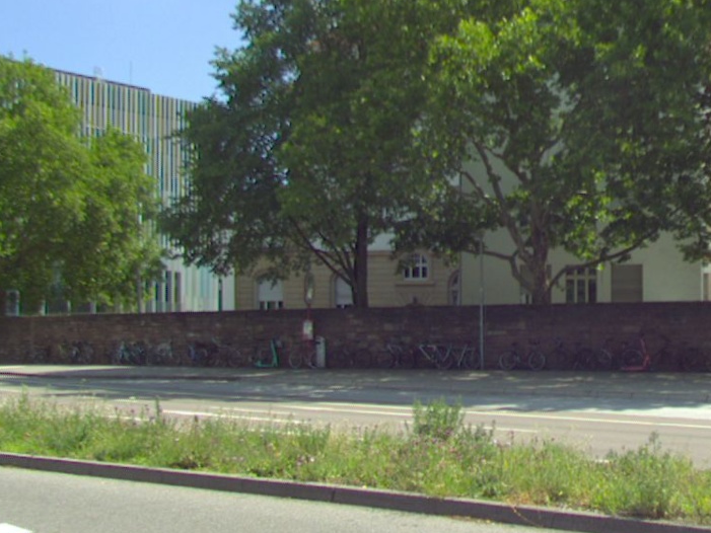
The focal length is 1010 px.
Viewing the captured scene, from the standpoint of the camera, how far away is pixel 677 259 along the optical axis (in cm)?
4243

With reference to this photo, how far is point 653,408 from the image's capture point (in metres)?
20.7

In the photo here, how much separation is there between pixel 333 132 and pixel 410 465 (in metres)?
23.3

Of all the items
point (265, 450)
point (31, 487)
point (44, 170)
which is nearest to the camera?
point (31, 487)

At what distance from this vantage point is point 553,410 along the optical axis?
21.2m

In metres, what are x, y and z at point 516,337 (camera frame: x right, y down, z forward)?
(5.50, 2.37, 33.91)

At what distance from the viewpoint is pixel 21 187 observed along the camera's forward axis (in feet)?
175

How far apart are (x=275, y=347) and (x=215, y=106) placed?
9.06 m

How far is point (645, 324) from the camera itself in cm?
3130

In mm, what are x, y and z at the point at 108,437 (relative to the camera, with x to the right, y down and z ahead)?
(-2796, 1927, 12130)

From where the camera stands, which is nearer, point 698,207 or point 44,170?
point 698,207

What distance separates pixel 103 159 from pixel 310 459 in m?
51.2

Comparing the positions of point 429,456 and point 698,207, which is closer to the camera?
point 429,456

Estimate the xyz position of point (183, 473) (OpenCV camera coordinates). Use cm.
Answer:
(-147, 177, 908)

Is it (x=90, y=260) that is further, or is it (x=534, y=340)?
(x=90, y=260)

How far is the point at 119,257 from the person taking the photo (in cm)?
5818

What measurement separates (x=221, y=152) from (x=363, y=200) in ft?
17.7

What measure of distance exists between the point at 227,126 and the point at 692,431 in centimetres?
2478

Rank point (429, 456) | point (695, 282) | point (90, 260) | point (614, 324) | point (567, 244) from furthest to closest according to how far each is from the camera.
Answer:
point (90, 260), point (695, 282), point (567, 244), point (614, 324), point (429, 456)

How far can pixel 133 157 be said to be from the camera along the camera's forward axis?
60.1m

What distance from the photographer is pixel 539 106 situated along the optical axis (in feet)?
86.4

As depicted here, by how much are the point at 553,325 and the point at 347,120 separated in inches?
368

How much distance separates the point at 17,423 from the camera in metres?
12.7
